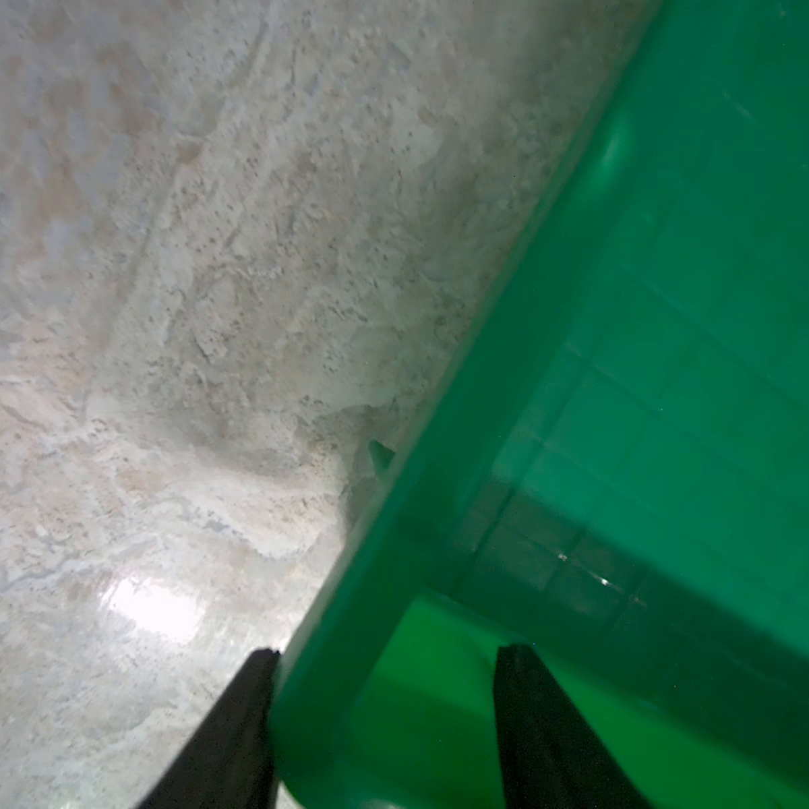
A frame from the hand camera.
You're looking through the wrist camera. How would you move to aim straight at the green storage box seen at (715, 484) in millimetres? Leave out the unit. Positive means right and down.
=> 102, -4
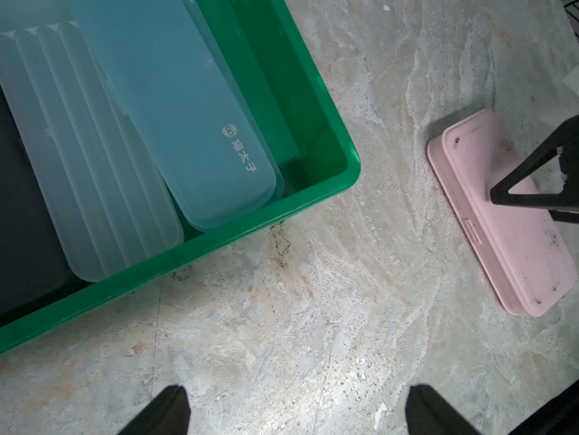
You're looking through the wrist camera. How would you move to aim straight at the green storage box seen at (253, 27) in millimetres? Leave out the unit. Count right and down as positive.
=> -42, -141
